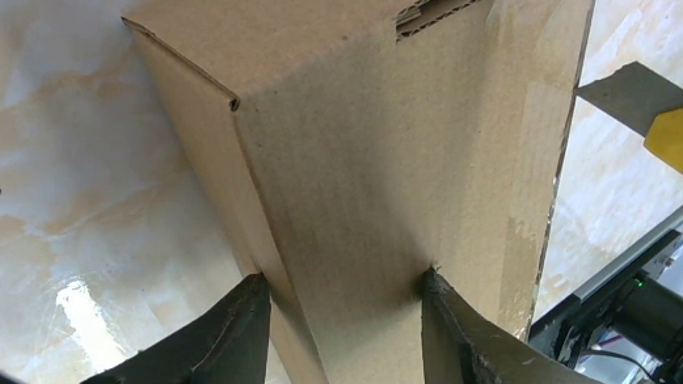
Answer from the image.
(1) Lateral shift needed to align the end effector with the box at (367, 84)?
Solution: Right: 0.4cm
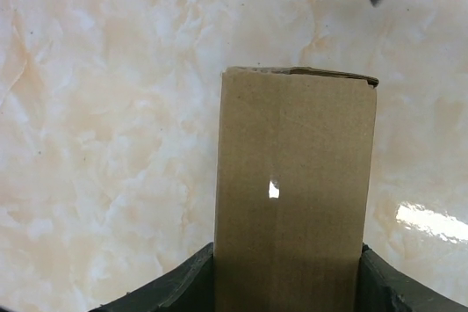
(2) Lateral shift needed to align the end effector with the box at (297, 126)?
Solution: Right: 0.4cm
